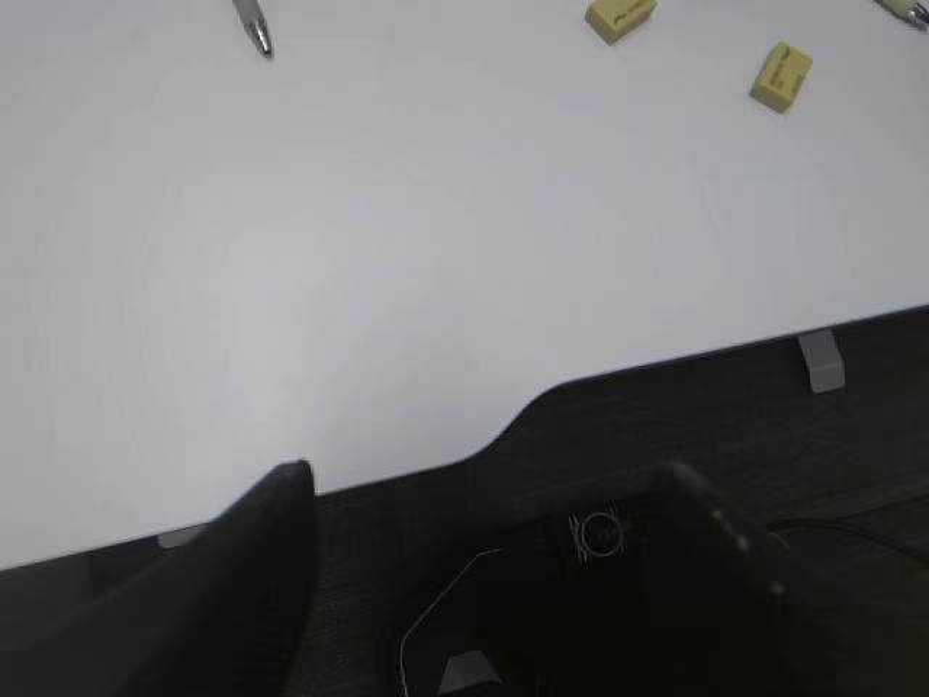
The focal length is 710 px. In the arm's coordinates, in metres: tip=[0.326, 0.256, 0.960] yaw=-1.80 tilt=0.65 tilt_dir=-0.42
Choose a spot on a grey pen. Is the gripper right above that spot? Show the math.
Grey pen: pixel (259, 39)
Where the gripper would land: (372, 521)
Error right in the image: about -0.079 m
Error up in the image: about 0.225 m
Image right, in the arm's axes = (cos(yaw), sin(yaw)) = (cos(-1.80), sin(-1.80)) = (-0.227, -0.974)
Image up, in the arm's axes = (-sin(yaw), cos(yaw)) = (0.974, -0.227)
Move = error right * image right + error up * image up = -0.079 * (-0.227, -0.974) + 0.225 * (0.974, -0.227) = (0.237, 0.026) m
New position = tip + move = (0.326, 0.256) + (0.237, 0.026) = (0.563, 0.282) m
Distance to move = sqrt(0.237^2 + 0.026^2) = 0.238 m
Lined up (within 0.02 m)? 0.238 >= 0.02, so no
